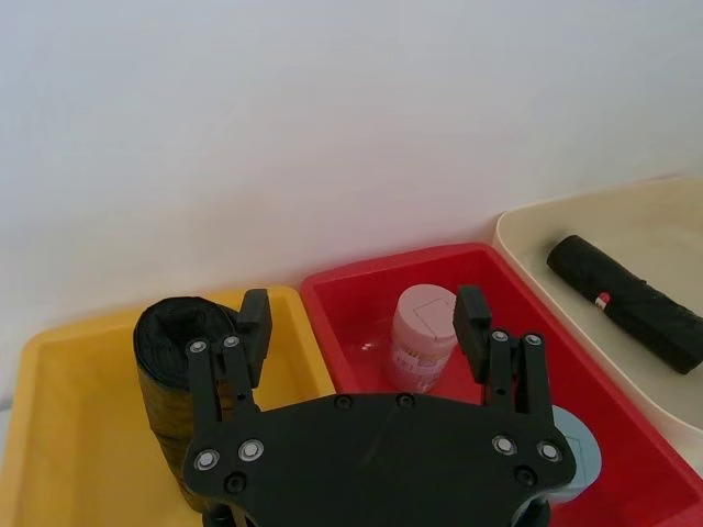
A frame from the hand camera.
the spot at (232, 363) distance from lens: 141 mm
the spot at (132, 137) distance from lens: 217 mm
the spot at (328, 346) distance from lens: 310 mm
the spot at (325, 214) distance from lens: 313 mm
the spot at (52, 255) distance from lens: 241 mm
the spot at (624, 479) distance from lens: 300 mm
